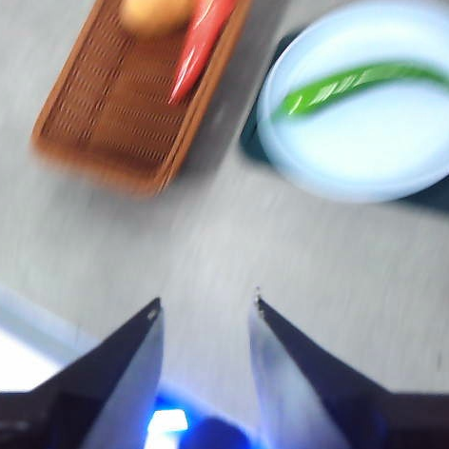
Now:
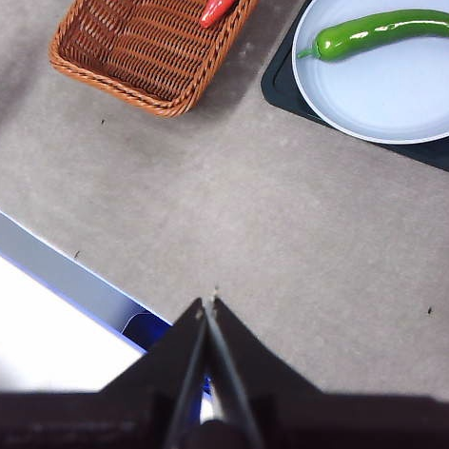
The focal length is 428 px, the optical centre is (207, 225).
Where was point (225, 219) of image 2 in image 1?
[219, 286]
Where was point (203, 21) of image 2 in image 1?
[174, 94]
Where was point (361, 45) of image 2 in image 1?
[330, 100]
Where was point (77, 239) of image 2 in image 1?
[75, 321]
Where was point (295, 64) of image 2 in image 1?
[267, 126]
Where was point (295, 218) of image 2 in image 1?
[288, 279]
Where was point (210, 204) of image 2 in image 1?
[202, 273]
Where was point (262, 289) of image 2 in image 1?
hidden
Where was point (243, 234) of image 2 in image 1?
[238, 301]
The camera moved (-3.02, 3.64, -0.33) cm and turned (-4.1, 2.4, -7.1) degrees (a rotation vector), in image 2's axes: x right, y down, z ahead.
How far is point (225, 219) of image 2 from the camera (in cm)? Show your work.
In image 1: (219, 286)
Lens distortion: small
Without the rotation = (219, 286) rotated by (4.1, -2.4, 7.1) degrees = (195, 255)
Disparity in y = 255 − 219 = 36 px
Pixels from centre = 255 − 225 = 30 px
Depth = (focal length × move down − pixels from centre × move ahead) / disparity = (428 × 3.64 − 30 × (-0.33)) / 36 = (1557.92 − (-9.9)) / 36 = 1567.82 / 36 = 43.6 cm
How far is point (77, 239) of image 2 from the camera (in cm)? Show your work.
In image 1: (75, 321)
Lens distortion: small
Without the rotation = (75, 321) rotated by (4.1, -2.4, 7.1) degrees = (48, 272)
Disparity in y = 272 − 239 = 33 px
Pixels from centre = 272 − 225 = 47 px
Depth = (focal length × move down − pixels from centre × move ahead) / disparity = (428 × 3.64 − 47 × (-0.33)) / 33 = (1557.92 − (-15.51)) / 33 = 1573.43 / 33 = 47.7 cm
